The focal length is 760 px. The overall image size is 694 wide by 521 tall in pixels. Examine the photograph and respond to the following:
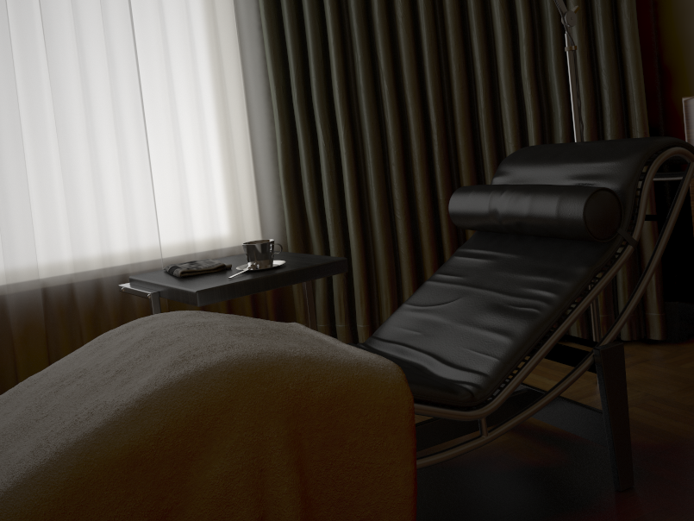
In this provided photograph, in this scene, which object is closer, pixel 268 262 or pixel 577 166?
pixel 577 166

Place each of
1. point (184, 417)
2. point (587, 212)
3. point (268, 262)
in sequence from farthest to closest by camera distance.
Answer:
1. point (268, 262)
2. point (587, 212)
3. point (184, 417)

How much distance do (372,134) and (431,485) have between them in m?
1.53

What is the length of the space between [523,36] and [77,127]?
5.77 feet

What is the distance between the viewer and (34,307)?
293 centimetres

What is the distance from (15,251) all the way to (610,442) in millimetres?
2179

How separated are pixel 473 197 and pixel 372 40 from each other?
1219 mm

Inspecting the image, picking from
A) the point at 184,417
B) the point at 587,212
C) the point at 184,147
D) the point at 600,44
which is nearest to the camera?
the point at 184,417

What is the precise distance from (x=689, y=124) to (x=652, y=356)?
861mm

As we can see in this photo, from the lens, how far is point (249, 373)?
54.2 inches

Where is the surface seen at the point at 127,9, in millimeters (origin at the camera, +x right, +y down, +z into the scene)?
(-869, -987, 2961)

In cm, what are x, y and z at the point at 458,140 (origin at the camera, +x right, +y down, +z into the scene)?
(45, -48, 302)

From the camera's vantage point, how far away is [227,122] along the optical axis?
3.17 meters

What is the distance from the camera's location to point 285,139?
10.5ft

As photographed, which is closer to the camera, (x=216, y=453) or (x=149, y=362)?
(x=216, y=453)

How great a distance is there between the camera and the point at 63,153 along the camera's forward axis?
291cm

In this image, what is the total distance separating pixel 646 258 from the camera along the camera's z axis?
280 centimetres

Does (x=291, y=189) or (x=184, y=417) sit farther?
(x=291, y=189)

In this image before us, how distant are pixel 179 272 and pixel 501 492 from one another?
1.10 metres

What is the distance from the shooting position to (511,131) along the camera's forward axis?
2.93 m

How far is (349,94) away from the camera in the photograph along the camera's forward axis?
122 inches

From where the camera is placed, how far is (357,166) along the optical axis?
313cm

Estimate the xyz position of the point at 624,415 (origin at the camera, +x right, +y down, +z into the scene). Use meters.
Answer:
(0.64, 0.36, 1.78)
